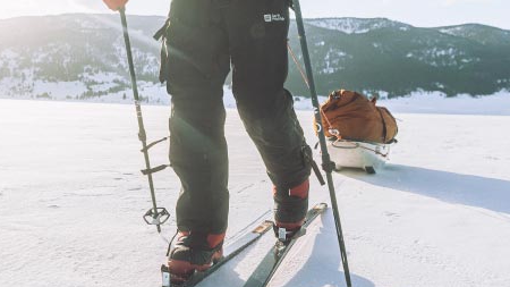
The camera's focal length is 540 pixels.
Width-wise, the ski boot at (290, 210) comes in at 0.10 meters.
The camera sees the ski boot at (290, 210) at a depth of 1.73 meters.
